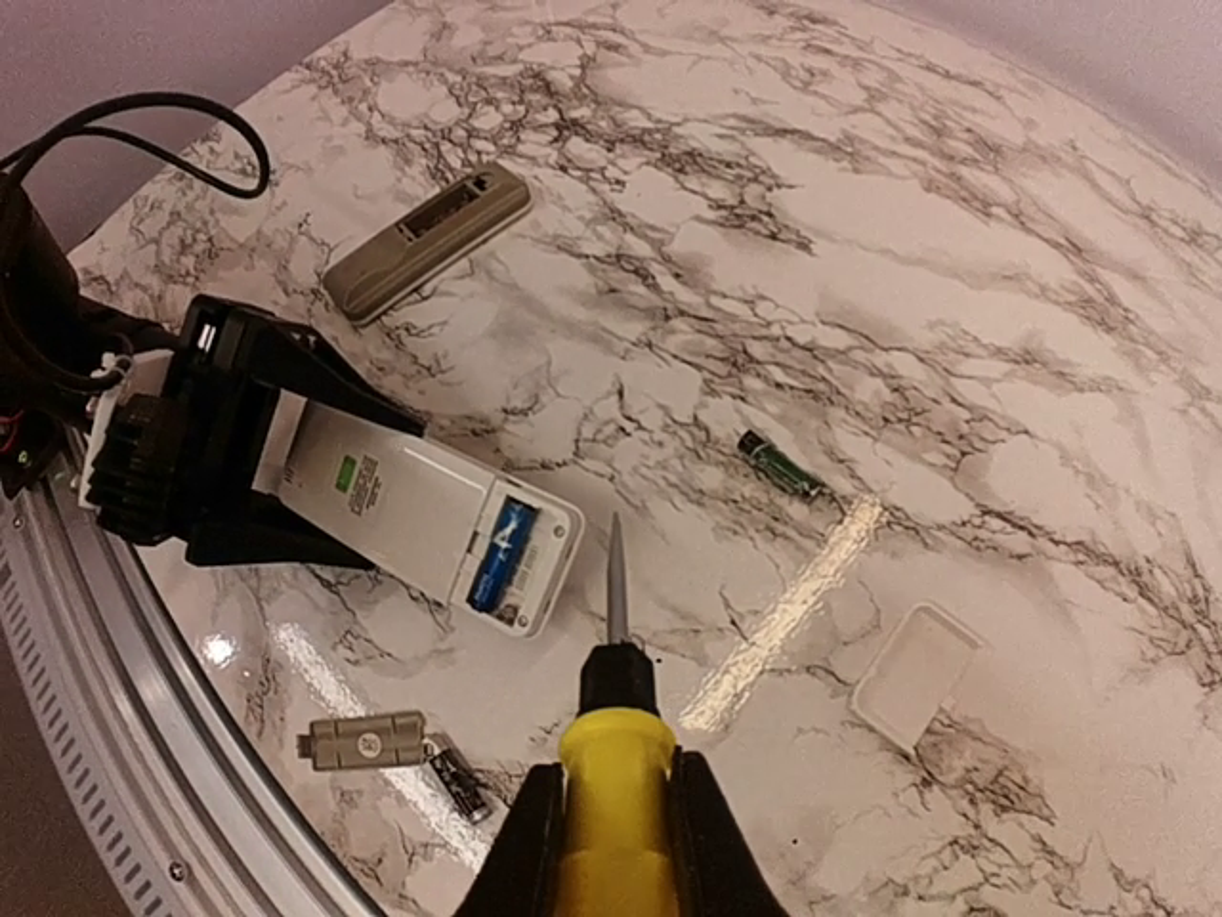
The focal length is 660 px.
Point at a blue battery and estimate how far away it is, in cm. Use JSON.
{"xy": [516, 520], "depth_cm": 23.6}
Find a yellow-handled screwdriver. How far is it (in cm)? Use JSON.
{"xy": [617, 749], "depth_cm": 8.9}
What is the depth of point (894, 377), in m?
0.300
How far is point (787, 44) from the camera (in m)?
0.438
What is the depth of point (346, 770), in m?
0.252
